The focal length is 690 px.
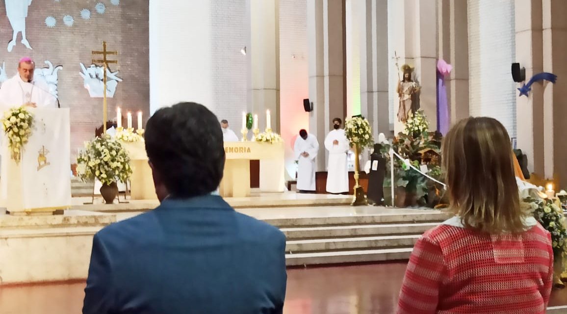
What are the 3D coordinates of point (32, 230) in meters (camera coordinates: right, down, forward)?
(-2.46, 0.72, 6.74)

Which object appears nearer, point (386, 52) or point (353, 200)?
point (353, 200)

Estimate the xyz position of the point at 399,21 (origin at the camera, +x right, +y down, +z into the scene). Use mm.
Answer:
(2134, -2506, 12727)

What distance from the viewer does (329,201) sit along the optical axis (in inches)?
438

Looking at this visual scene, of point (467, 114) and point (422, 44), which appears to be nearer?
point (422, 44)

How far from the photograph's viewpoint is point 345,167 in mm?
15047

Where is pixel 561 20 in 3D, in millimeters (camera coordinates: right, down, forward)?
(5127, -2521, 12711)

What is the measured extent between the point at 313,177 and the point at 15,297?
1079 centimetres

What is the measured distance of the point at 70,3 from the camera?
19.9 metres

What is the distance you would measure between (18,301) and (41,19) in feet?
51.0

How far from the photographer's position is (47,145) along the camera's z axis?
7059mm

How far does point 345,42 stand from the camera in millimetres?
19344

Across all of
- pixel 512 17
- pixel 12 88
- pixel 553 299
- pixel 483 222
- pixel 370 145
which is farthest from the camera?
pixel 512 17

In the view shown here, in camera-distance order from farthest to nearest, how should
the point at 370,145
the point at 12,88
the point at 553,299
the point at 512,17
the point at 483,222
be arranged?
1. the point at 512,17
2. the point at 370,145
3. the point at 12,88
4. the point at 553,299
5. the point at 483,222

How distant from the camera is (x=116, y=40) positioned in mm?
20203

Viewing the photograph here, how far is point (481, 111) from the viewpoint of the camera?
1650cm

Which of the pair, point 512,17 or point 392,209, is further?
point 512,17

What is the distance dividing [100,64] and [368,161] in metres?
9.98

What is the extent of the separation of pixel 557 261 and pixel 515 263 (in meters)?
4.19

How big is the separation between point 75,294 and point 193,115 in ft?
16.1

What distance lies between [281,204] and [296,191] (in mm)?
6339

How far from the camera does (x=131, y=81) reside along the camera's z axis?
20.2 meters

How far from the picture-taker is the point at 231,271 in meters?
1.51
